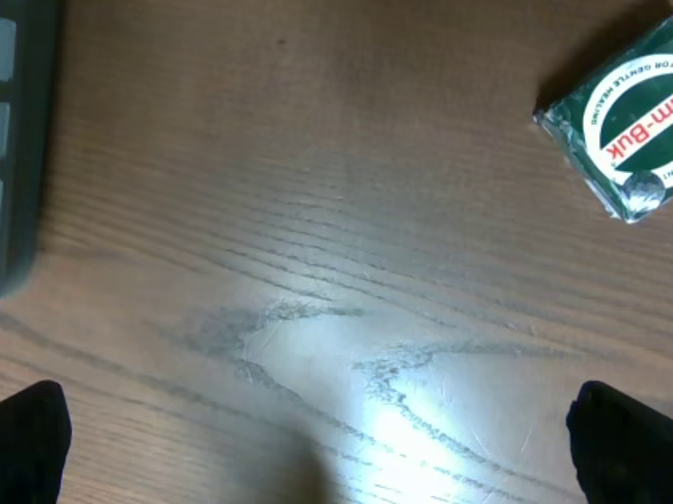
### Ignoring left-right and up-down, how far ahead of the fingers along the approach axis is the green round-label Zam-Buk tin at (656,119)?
I'd say 143 mm.

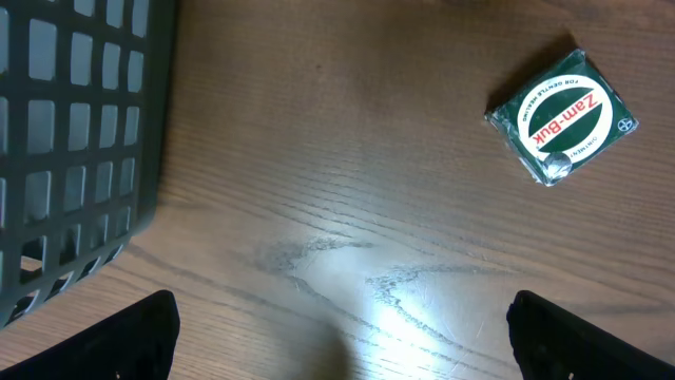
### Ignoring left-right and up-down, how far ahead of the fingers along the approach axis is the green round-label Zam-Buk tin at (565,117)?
I'd say 143 mm.

